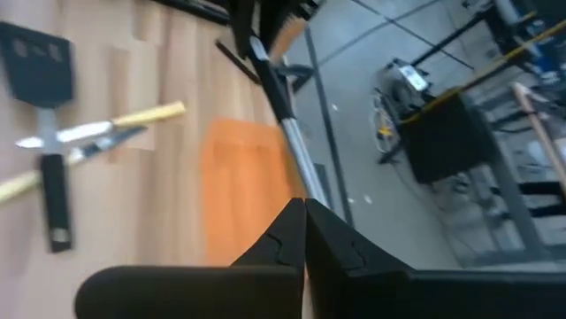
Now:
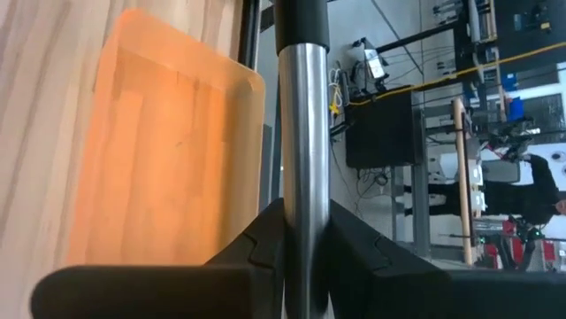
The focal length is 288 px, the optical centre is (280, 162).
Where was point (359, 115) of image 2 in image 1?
[411, 131]
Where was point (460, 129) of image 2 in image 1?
[530, 112]
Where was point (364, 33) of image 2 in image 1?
[394, 53]
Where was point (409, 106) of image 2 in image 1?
[462, 107]
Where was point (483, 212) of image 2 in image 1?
out of view
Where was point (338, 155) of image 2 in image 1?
[404, 175]
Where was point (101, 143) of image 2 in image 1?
[212, 202]
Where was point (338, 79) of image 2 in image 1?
[382, 103]
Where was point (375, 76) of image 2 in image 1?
[418, 89]
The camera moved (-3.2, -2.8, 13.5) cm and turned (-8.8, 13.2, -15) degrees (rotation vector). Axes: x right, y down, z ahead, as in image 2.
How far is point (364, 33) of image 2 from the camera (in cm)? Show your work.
In image 1: (394, 53)
Lens distortion: small
Without the rotation = (394, 53) rotated by (8.8, -13.2, 15) degrees = (357, 35)
Parallax in x = 357 - 364 = -7 px, too small to triangulate
Estimated depth: about 307.5 cm
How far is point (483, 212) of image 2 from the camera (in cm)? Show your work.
In image 1: out of view, so can't triangulate
Estimated depth: about 230.0 cm
